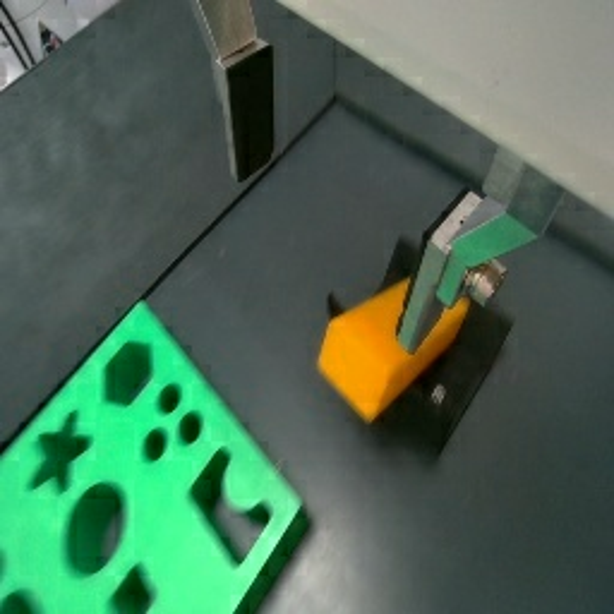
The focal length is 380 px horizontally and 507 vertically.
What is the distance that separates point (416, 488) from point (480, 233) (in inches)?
10.25

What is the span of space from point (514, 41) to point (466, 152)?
41.8 cm

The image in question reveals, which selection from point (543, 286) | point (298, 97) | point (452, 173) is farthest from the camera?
point (298, 97)

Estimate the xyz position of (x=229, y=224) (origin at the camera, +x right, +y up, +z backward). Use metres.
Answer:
(-0.090, 0.082, -0.479)

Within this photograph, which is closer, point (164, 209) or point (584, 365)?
point (584, 365)

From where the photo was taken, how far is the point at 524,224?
0.291 feet

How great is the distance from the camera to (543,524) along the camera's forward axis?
11.41 inches

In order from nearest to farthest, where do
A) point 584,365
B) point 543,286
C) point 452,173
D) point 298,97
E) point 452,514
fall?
point 452,514
point 584,365
point 543,286
point 452,173
point 298,97

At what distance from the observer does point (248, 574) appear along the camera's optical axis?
26.6 centimetres

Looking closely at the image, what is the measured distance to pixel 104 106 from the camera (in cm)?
41.7

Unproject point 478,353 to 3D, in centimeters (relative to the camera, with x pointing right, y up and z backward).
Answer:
(16.4, -3.0, -34.2)

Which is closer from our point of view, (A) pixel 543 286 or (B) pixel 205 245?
(A) pixel 543 286

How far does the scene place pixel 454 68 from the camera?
0.223 ft

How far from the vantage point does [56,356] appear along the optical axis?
0.414 meters

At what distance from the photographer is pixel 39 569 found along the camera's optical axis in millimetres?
292

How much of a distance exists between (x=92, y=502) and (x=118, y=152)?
0.281 metres

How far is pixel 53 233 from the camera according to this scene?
406 mm

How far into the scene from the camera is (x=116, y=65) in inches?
16.49

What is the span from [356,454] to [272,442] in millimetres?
79

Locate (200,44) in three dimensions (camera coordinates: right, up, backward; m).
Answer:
(-0.121, 0.242, -0.453)

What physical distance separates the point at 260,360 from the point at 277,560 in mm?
149

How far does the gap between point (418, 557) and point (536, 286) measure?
0.231 m
